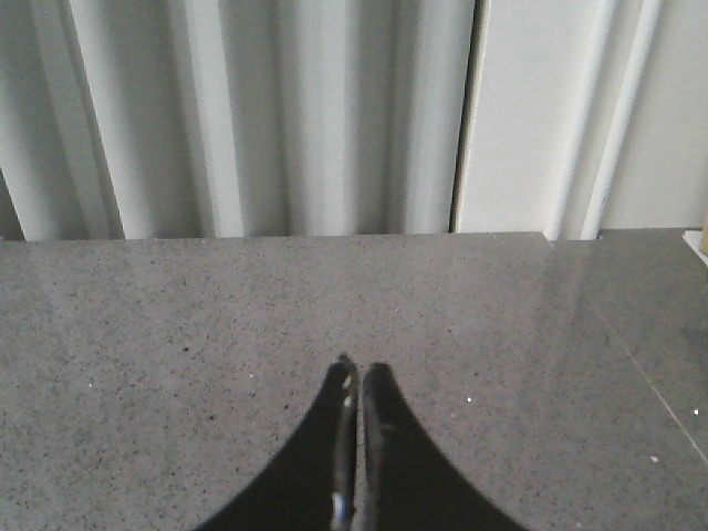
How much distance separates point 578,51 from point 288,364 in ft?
1.496

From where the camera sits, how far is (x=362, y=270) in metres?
0.630

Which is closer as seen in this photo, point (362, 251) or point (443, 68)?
point (443, 68)

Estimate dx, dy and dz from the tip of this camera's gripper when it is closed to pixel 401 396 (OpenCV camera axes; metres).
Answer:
(0.007, -0.006, -0.020)

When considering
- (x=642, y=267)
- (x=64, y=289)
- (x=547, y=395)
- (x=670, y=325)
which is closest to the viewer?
(x=547, y=395)

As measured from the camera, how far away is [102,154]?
0.655m

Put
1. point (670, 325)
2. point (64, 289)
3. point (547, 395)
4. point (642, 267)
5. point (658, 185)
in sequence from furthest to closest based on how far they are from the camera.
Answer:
1. point (658, 185)
2. point (642, 267)
3. point (64, 289)
4. point (670, 325)
5. point (547, 395)

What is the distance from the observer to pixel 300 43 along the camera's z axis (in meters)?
0.603

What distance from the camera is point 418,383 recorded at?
1.564 ft

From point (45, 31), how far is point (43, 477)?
45.2 centimetres

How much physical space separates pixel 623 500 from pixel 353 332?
0.261 meters

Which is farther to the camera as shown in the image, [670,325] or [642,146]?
[642,146]

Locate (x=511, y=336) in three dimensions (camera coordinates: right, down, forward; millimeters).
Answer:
(150, 81, 531)

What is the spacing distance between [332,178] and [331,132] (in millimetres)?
59

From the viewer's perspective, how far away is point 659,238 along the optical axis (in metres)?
0.701

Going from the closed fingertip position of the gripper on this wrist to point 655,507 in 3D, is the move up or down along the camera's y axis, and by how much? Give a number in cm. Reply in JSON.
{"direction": "down", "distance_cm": 14.4}

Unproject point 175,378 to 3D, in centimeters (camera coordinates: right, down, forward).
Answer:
(-16.1, 11.0, 48.0)

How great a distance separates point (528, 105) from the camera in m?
0.627

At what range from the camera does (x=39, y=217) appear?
691 millimetres

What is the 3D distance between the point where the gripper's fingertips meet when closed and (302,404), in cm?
35.4

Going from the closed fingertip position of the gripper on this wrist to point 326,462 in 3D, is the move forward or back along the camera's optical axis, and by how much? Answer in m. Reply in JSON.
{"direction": "back", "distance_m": 0.041}

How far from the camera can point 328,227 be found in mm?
710

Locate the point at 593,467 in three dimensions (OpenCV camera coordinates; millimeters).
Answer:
(175, 159, 407)

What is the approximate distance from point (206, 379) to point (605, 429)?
1.101ft

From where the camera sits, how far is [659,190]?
0.694 meters

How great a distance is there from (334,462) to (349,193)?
2.000 feet

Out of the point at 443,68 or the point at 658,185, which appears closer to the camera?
the point at 443,68
